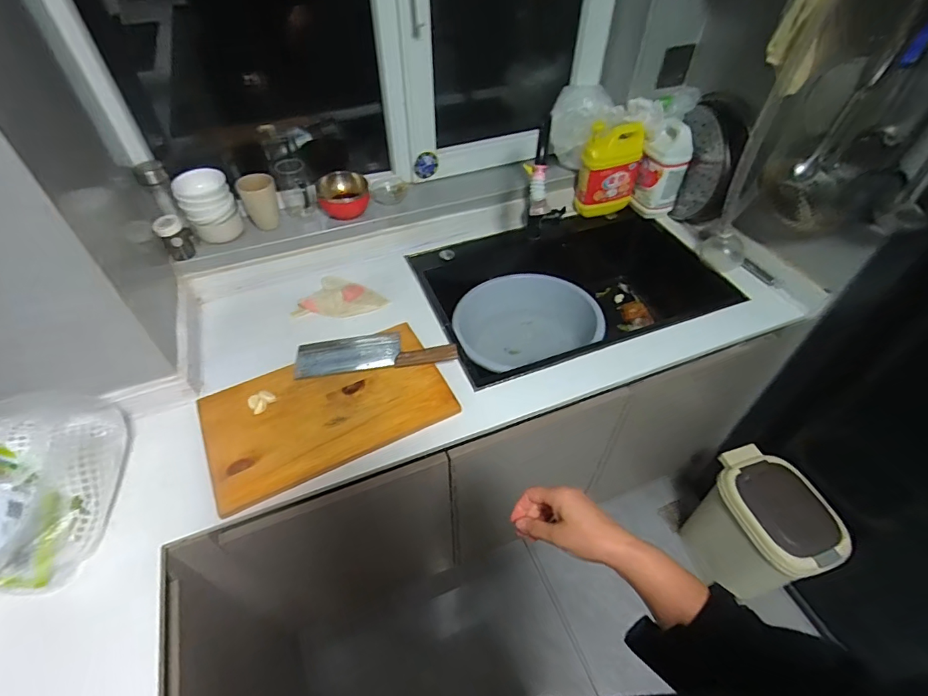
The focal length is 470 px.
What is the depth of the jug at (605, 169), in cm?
116.2
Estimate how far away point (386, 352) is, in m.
0.91
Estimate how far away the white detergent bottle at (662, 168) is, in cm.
114.9
